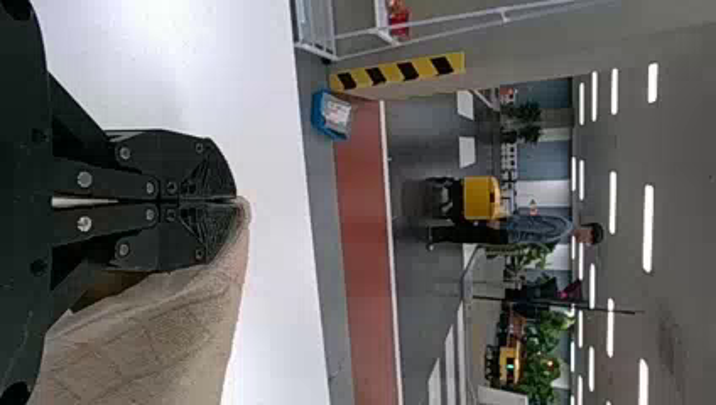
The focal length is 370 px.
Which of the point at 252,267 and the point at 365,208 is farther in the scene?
the point at 365,208

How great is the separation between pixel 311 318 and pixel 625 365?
8.183 metres

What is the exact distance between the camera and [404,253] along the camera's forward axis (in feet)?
11.692

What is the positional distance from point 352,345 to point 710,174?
12.650 ft

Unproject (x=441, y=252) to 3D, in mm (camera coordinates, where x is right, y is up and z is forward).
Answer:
(1153, -712, 5065)

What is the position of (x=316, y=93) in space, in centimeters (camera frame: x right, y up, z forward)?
(-23.2, 60.0, 204.0)

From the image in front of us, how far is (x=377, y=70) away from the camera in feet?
6.805

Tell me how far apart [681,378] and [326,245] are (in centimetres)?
480.5

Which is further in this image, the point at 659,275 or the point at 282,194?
the point at 659,275

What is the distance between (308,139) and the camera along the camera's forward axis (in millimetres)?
2019

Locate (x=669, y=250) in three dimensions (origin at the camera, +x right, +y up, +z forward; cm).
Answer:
(390.4, -62.4, 453.7)

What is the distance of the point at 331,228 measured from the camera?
224.0cm

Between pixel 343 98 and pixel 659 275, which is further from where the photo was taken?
pixel 659 275

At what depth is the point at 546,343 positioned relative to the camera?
37.578 feet

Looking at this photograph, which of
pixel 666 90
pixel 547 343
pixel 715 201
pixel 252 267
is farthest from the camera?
pixel 547 343

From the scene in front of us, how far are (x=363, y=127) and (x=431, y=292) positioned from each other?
8.453ft

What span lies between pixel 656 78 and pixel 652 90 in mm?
156

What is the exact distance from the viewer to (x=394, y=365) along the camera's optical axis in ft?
10.690

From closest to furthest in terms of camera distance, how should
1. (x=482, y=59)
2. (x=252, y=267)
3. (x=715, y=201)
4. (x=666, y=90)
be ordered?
(x=252, y=267)
(x=482, y=59)
(x=715, y=201)
(x=666, y=90)

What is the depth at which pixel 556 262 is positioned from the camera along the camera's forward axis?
12.411 meters

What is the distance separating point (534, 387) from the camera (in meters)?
9.097

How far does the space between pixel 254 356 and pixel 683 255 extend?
17.700 ft

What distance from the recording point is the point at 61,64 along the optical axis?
0.855 ft
